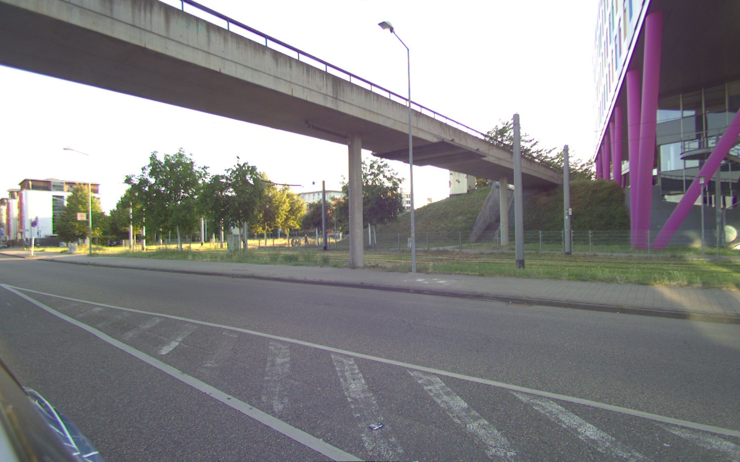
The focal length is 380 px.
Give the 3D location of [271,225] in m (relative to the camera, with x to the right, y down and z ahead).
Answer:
(-13.50, -0.66, 56.07)

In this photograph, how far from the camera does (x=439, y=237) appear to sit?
3927 cm

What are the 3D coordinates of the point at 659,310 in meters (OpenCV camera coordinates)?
(5.64, 1.50, 7.34)

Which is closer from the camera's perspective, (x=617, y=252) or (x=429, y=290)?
(x=429, y=290)

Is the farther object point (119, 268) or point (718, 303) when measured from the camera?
point (119, 268)

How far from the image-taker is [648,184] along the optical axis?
22365 mm

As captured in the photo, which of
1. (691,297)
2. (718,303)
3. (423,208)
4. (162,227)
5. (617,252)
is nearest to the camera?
(718,303)

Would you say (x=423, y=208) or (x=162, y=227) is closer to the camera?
(x=162, y=227)

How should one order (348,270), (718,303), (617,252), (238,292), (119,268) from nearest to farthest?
(718,303), (238,292), (348,270), (119,268), (617,252)

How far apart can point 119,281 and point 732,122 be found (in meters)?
32.7

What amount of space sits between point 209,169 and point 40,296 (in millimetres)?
22227

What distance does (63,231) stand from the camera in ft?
211

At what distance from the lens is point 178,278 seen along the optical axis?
14.9 meters

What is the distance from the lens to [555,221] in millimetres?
33936

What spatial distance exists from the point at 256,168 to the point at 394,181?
15132mm

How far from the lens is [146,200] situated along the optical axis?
91.1 feet

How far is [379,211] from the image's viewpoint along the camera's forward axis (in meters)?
36.4

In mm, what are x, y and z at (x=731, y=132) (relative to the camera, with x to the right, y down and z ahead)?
(21524, -5546, 22522)

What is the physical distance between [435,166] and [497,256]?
7209 mm

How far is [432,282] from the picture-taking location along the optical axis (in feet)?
39.0

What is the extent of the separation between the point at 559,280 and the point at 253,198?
17.8 metres

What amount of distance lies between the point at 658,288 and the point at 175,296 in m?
12.2

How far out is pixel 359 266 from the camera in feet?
56.2
